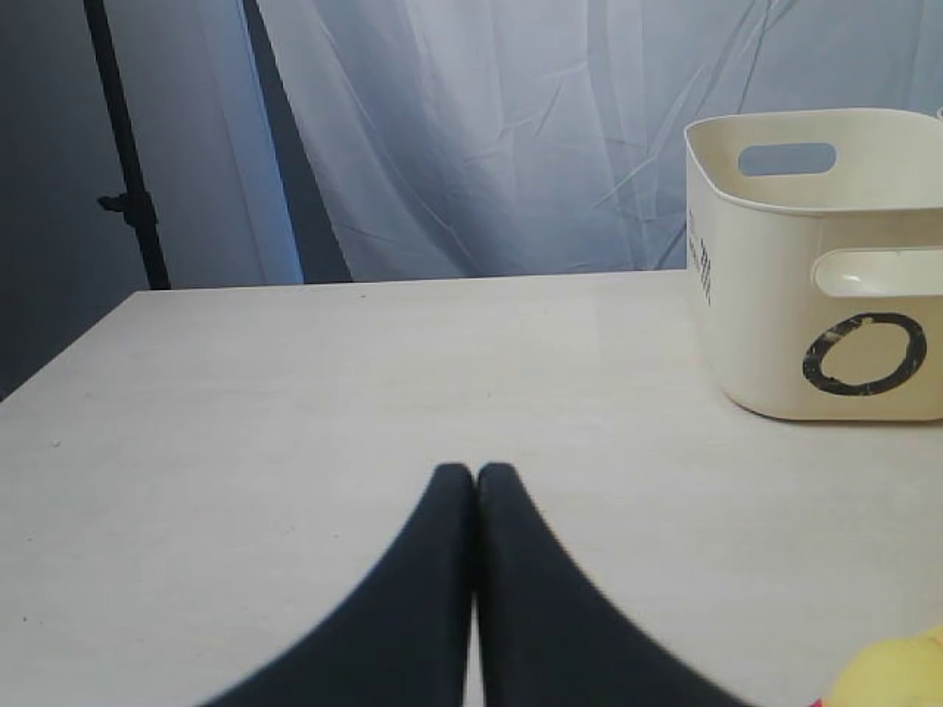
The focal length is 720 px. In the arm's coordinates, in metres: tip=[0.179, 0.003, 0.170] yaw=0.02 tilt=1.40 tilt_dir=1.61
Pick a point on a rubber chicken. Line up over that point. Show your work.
Rubber chicken: pixel (895, 673)
Where the gripper would land: below the image
Offset right in the image ≈ 0.128 m
Offset up in the image ≈ 0.061 m
Image right, in the arm's axes = (cos(yaw), sin(yaw)) = (cos(0.02), sin(0.02)) = (1.000, 0.020)
Image up, in the arm's axes = (-sin(yaw), cos(yaw)) = (-0.020, 1.000)
Move = offset right × image right + offset up × image up = 0.128 × (1.000, 0.020) + 0.061 × (-0.020, 1.000) = (0.127, 0.064) m
Target = tip + move = (0.179, 0.003) + (0.127, 0.064) = (0.306, 0.067) m
Distance to move = √(0.127² + 0.064²) = 0.142 m
Already lined up (within 0.02 m)? 0.142 ≥ 0.02, so no
